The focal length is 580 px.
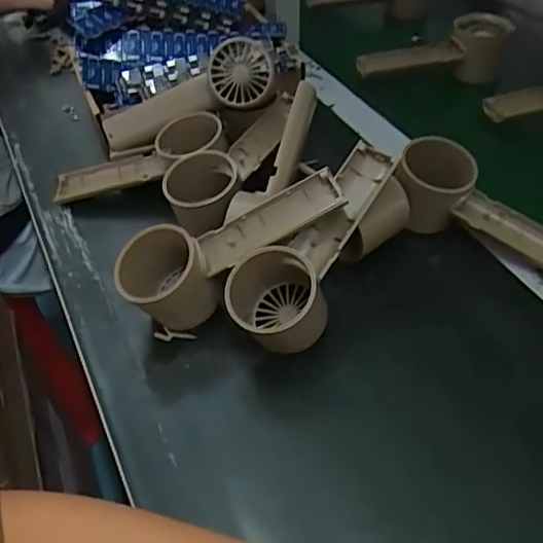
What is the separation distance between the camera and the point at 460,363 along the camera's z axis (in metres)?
0.392

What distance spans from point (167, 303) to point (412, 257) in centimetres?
18.6

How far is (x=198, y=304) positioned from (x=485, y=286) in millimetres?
211

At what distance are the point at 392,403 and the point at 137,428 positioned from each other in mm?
162

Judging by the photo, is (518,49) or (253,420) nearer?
(253,420)

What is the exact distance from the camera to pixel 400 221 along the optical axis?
443 millimetres

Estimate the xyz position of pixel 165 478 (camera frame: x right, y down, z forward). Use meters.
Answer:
(-0.064, 0.124, 0.348)

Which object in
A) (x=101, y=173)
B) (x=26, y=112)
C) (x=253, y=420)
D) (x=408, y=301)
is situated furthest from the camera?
(x=26, y=112)

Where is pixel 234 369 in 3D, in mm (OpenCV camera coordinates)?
(-24, 65, 387)

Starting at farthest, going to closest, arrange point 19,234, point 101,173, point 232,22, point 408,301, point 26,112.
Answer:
point 19,234
point 26,112
point 232,22
point 101,173
point 408,301

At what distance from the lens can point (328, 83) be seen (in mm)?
648

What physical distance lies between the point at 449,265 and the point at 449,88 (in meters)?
0.311

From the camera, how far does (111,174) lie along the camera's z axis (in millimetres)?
517

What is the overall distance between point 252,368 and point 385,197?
0.509 ft

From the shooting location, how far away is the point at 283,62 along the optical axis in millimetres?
553

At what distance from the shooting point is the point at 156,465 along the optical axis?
1.150 feet

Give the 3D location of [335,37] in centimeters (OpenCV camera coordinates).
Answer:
(8.7, -31.6, 78.5)

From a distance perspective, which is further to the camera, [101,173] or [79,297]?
[101,173]

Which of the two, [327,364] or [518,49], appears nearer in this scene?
[327,364]

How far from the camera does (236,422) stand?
36.9cm

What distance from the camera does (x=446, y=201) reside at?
1.412 ft

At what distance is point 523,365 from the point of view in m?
0.392

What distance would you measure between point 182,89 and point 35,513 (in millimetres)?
361
